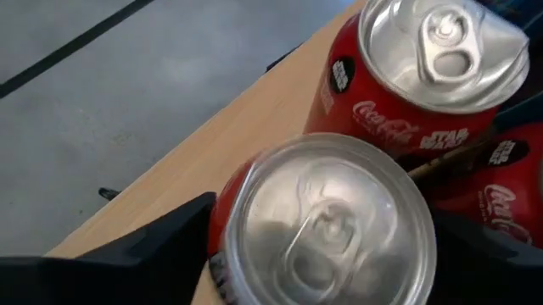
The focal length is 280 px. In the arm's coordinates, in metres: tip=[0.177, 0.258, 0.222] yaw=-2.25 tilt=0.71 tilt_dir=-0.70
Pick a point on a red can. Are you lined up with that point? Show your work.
Red can: pixel (327, 224)
Spot straight below the gripper: (299, 203)
Offset right in the image ~ 0.003 m
Offset up in the image ~ -0.013 m
Image right, in the arm's axes = (cos(yaw), sin(yaw)) = (cos(-2.25), sin(-2.25)) = (-0.628, -0.778)
Image up, in the arm's axes = (-sin(yaw), cos(yaw)) = (0.778, -0.628)
Move = offset right * image right + offset up * image up = 0.003 * (-0.628, -0.778) + (-0.013) * (0.778, -0.628) = (-0.012, 0.006) m
New position = tip + move = (0.177, 0.258) + (-0.012, 0.006) = (0.165, 0.264) m
Length of the move = sqrt((-0.012)**2 + 0.006**2) = 0.013 m
Lined up (within 0.02 m)? 0.013 < 0.02, so yes
